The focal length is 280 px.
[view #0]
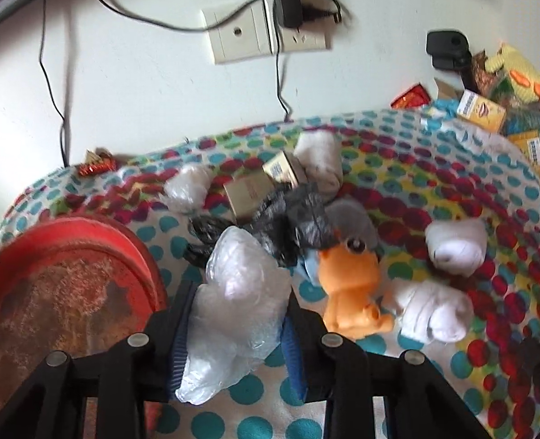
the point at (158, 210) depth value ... 30.1 centimeters
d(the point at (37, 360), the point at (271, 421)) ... 22.9 centimeters
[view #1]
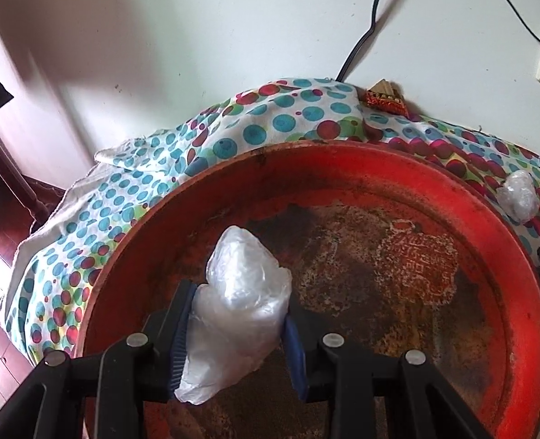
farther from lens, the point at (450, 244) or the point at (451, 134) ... the point at (451, 134)
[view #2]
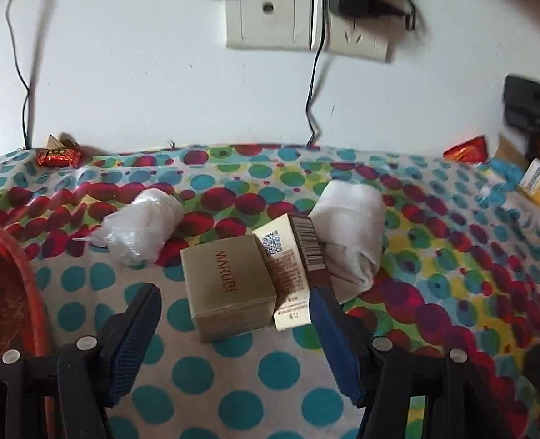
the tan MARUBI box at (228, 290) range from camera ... 13.8 centimeters
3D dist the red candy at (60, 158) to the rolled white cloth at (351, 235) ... 33.6 centimeters
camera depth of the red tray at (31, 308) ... 11.4 centimeters
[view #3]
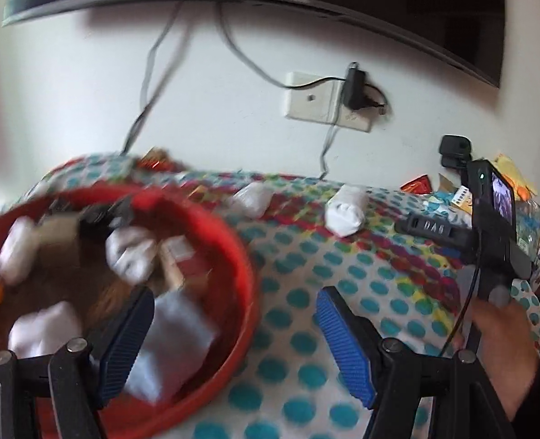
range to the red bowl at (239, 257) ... 26.2 centimeters
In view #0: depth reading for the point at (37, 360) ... 17.6 centimeters
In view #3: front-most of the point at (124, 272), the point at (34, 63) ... the point at (124, 272)
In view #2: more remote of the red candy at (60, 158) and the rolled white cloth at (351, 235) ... the red candy
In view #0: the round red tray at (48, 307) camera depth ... 22.1 centimeters
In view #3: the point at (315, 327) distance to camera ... 24.6 centimeters
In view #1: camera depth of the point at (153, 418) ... 13.2 centimeters
